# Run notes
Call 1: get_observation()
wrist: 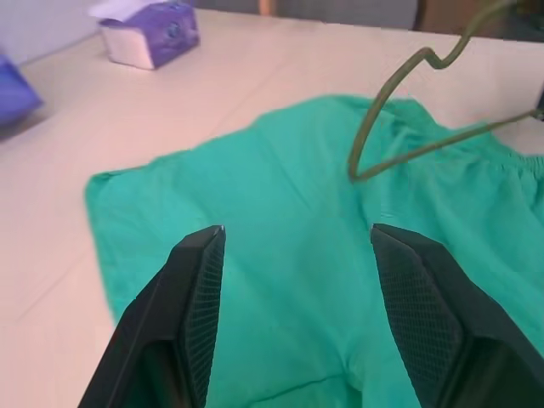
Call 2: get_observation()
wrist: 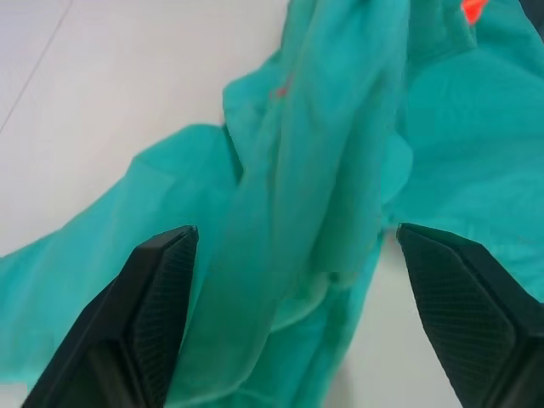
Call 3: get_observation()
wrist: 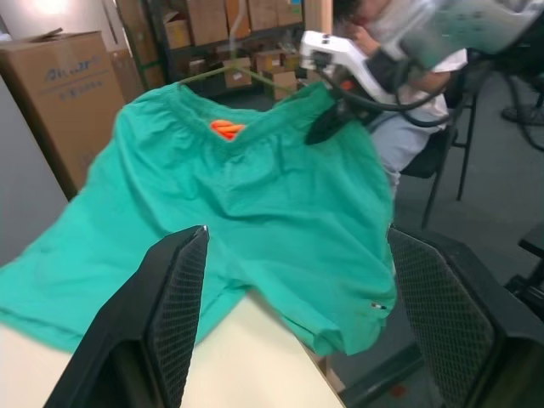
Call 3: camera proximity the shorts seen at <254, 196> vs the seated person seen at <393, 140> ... the shorts
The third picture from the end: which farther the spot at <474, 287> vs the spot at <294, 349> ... the spot at <294, 349>
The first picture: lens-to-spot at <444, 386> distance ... 64 mm
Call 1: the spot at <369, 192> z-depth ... 267 mm
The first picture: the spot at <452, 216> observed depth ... 235 mm
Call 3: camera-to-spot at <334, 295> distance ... 323 mm
